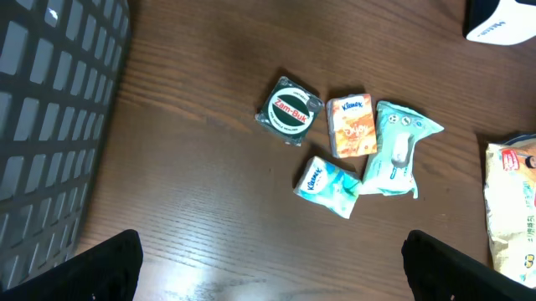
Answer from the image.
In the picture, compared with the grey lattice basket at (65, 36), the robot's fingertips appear lower.
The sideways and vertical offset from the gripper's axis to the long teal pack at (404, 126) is 16.7 centimeters right and 4.8 centimeters down.
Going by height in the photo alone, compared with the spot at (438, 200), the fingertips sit lower.
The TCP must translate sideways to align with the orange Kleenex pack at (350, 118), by 9.7 centimeters right.
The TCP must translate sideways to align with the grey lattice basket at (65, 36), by 13.5 centimeters left.
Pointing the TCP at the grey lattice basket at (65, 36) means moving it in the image up.
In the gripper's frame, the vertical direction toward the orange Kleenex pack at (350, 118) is down.
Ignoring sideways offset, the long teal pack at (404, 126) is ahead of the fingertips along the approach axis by 24.4 centimeters.
